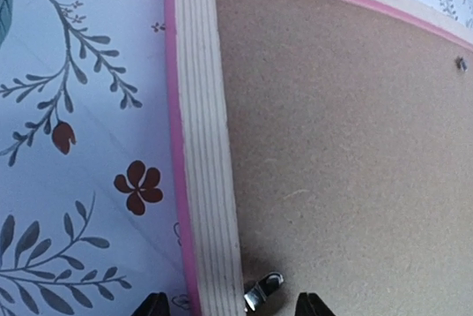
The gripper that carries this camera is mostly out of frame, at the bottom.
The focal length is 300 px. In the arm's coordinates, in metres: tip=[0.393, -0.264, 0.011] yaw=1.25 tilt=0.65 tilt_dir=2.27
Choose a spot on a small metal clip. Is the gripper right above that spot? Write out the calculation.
Small metal clip: pixel (261, 289)
Where the gripper would land: (232, 307)
Offset right in the image: about 0.011 m
Offset up in the image: about 0.006 m
Image right, in the arm's axes = (cos(yaw), sin(yaw)) = (cos(1.25), sin(1.25)) = (0.315, 0.949)
Image up, in the arm's axes = (-sin(yaw), cos(yaw)) = (-0.949, 0.315)
Move = offset right * image right + offset up * image up = 0.011 * (0.315, 0.949) + 0.006 * (-0.949, 0.315) = (-0.002, 0.012) m
New position = tip + move = (0.393, -0.264) + (-0.002, 0.012) = (0.391, -0.252) m
Distance to move = sqrt((-0.002)^2 + 0.012^2) = 0.012 m
Lined up (within 0.02 m)? 0.012 < 0.02, so yes
